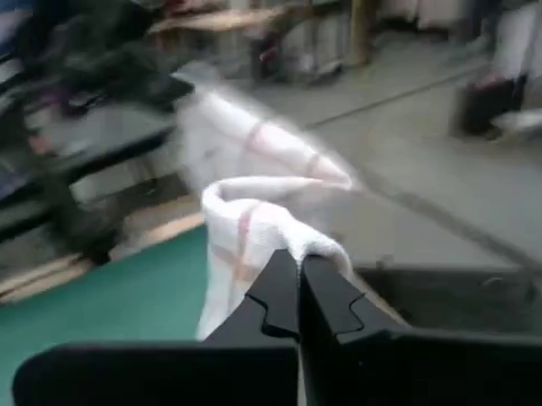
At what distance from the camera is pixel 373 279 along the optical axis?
3.257 feet

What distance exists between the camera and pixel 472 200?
2273 millimetres

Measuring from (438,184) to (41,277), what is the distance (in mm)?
2355

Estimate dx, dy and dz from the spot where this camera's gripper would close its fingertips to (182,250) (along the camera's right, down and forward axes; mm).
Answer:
(-196, 84, 673)

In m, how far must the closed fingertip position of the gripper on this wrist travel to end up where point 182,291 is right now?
0.619

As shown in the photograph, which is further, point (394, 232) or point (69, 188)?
point (394, 232)

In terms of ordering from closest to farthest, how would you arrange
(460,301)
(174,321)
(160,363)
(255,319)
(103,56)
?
(160,363)
(255,319)
(103,56)
(174,321)
(460,301)

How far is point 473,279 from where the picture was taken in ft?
3.154

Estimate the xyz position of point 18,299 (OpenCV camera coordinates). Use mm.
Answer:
(-498, 191, 698)

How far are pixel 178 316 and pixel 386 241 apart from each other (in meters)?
1.600

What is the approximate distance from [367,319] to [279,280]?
24 mm

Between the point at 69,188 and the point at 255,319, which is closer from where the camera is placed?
the point at 255,319

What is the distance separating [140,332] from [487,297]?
2.617 feet

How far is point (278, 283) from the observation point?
8.1cm

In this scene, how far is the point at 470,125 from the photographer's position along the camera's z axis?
3.152 metres

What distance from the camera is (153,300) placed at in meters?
0.673

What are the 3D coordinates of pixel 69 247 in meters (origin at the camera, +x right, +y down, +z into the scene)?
(-0.378, 0.084, 0.672)

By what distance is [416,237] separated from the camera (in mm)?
2033

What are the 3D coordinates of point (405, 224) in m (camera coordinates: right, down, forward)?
(0.769, 0.127, 2.144)

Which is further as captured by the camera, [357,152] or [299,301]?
[357,152]

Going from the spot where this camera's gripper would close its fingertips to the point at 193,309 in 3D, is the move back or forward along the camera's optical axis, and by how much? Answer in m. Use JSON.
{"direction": "forward", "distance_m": 0.536}

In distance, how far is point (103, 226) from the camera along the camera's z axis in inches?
27.52

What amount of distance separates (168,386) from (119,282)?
0.759m

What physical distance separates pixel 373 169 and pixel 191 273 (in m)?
2.239

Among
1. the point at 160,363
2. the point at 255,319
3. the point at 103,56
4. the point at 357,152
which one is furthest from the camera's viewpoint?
the point at 357,152

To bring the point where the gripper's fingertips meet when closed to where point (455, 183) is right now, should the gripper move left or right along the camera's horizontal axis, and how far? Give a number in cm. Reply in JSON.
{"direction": "right", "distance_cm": 119.1}

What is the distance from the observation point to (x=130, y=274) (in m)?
0.737
